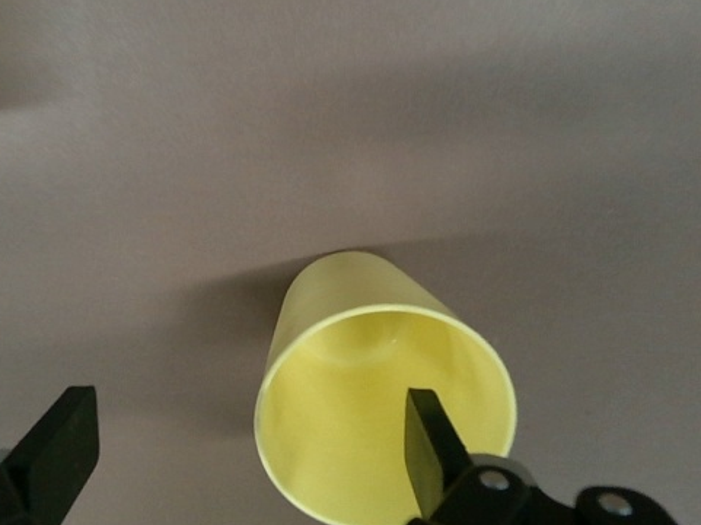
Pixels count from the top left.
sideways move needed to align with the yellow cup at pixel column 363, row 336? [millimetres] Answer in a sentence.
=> The side offset from the fingertips to the yellow cup at pixel column 363, row 336 works out to 43 millimetres right.
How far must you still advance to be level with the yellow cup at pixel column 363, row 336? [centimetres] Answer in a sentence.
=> Measured along the approach axis, the fingertips are short of the yellow cup at pixel column 363, row 336 by 7.6 centimetres.
